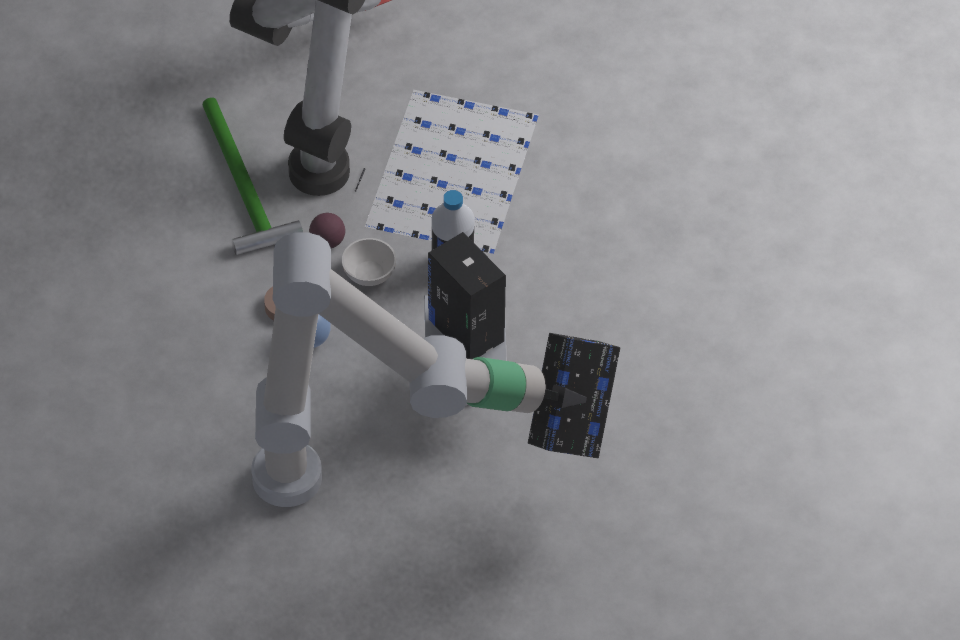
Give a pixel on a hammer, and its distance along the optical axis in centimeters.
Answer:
(245, 188), 541.1 centimeters

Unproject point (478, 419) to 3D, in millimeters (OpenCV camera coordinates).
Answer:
(-2, 150, 5174)

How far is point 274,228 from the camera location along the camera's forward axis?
5361mm

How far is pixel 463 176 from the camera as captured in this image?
5462mm

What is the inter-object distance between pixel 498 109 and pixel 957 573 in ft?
3.653

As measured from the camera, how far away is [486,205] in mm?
5426

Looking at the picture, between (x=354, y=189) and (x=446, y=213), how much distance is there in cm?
26.4

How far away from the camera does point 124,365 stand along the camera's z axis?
522.9 cm

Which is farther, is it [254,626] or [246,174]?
[246,174]

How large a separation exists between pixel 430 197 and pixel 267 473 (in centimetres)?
60.7

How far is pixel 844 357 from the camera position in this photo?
5.251m

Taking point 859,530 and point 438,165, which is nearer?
point 859,530

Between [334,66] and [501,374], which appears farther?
[334,66]

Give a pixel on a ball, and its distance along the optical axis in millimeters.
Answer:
(328, 228), 5328 millimeters

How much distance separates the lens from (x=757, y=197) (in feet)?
17.853

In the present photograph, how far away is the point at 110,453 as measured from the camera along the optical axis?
5.130 metres

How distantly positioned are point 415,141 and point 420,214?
0.151 metres

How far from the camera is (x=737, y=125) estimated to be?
18.151 feet

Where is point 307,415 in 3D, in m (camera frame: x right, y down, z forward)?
(-0.249, 0.138, 4.950)
